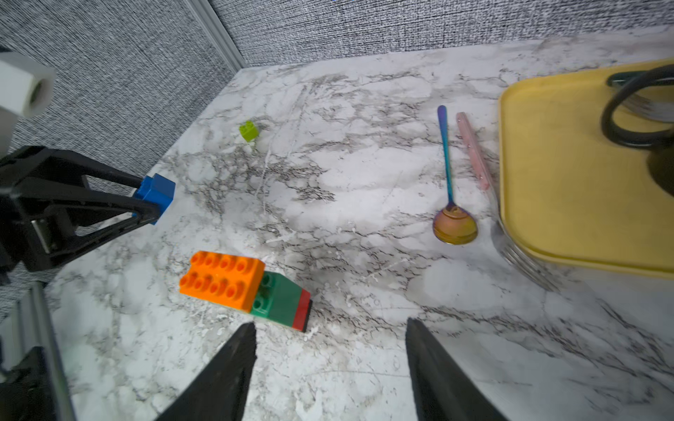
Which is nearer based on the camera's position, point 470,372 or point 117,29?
point 470,372

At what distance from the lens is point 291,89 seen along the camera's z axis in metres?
0.562

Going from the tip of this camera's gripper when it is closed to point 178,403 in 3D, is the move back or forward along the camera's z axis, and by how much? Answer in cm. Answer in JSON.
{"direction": "back", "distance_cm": 3.6}

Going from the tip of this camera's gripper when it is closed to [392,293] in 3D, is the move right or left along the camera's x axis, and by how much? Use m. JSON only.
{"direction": "right", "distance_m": 0.065}

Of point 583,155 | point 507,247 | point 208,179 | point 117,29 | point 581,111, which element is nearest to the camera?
point 507,247

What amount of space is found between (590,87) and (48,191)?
1.729ft

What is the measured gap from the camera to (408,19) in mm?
431

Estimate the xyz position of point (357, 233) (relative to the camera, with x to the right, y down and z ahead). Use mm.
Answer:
(35, 34, 292)

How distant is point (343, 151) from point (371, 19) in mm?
283

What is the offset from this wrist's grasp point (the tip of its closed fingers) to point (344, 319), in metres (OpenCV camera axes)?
(0.016, 0.061, 0.151)

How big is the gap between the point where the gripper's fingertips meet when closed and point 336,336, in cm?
16.4

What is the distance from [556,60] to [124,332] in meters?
0.711

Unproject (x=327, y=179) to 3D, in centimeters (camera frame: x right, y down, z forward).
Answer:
(-0.2, -3.6, 36.1)

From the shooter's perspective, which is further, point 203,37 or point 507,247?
point 203,37

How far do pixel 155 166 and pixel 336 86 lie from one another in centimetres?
51.7

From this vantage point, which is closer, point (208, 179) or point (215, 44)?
point (208, 179)

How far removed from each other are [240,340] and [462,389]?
69mm

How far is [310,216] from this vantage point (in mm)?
335

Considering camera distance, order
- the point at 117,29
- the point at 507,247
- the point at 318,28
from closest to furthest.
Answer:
the point at 507,247, the point at 318,28, the point at 117,29

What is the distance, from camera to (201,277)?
0.579 ft

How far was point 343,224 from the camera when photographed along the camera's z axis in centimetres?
30.7

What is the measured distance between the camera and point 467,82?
35.2 centimetres

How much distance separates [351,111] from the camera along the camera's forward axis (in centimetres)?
42.7

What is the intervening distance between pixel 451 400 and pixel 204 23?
94.3 centimetres

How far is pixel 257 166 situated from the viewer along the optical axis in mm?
448

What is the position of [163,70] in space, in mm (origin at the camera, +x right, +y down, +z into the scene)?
(-468, -353, 666)

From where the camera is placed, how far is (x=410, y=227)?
0.270 m
